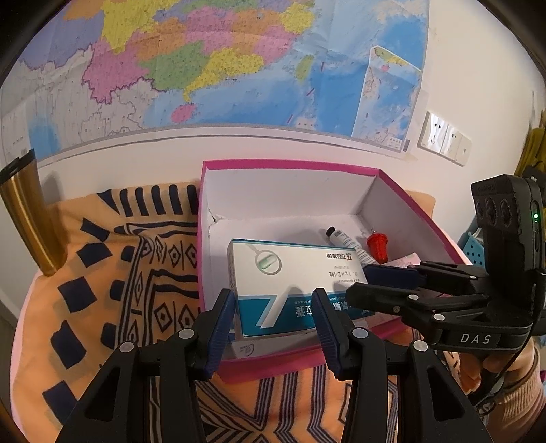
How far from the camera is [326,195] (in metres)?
0.34

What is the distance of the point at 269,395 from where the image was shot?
16.2cm

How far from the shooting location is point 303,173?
30.0cm

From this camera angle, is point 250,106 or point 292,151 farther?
point 292,151

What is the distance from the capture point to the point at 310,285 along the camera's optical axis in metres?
0.14

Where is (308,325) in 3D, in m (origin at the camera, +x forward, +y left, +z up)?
(0.127, -0.022, -0.056)

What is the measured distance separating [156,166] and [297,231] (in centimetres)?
25.5

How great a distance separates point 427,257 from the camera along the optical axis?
0.804 ft

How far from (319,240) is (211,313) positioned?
256 millimetres

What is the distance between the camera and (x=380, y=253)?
295 mm

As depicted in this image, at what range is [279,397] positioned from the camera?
0.16m

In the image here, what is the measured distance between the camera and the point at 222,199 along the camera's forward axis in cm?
29.8

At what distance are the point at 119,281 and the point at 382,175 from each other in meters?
0.44

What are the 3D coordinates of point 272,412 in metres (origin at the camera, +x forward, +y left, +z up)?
(0.149, 0.001, -0.162)

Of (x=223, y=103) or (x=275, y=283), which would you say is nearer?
(x=275, y=283)

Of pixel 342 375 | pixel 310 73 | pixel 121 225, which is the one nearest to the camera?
pixel 342 375

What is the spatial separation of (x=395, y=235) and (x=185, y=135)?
0.37 metres
